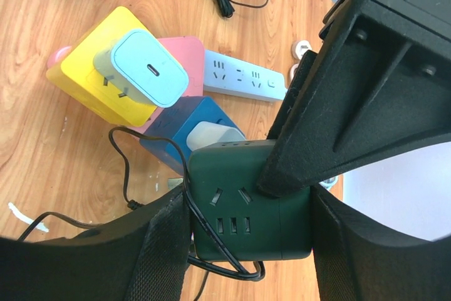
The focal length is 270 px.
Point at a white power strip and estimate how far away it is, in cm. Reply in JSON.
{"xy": [235, 78], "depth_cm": 35.3}
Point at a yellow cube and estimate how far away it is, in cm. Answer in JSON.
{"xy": [74, 75], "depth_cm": 15.9}
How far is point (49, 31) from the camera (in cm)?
22.2
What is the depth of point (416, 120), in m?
0.109
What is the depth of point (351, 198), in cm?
68.1
